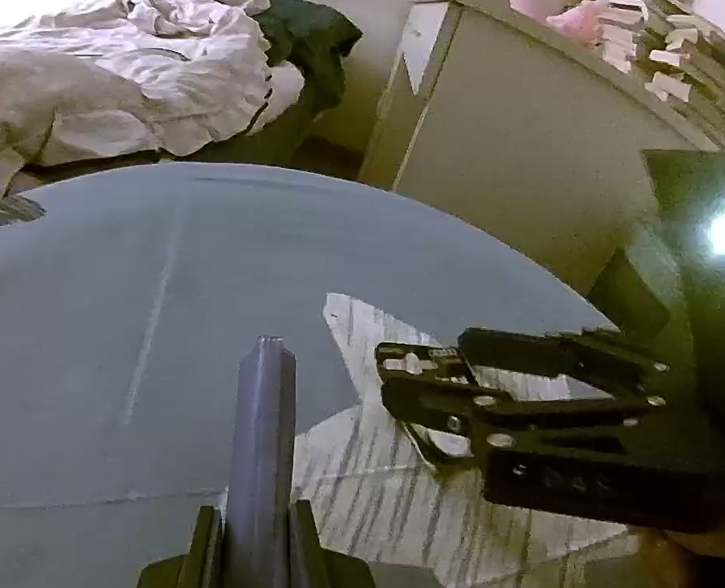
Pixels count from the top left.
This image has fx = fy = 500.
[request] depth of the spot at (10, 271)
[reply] Estimated at 17.9 centimetres.
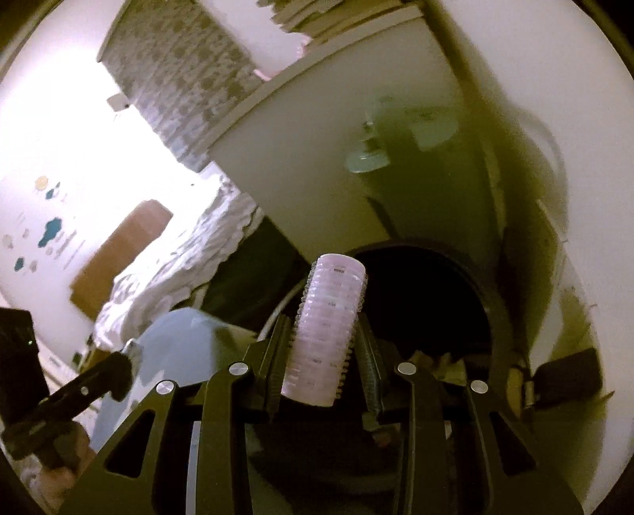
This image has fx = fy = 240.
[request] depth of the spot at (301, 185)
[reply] Estimated at 54.9 centimetres.
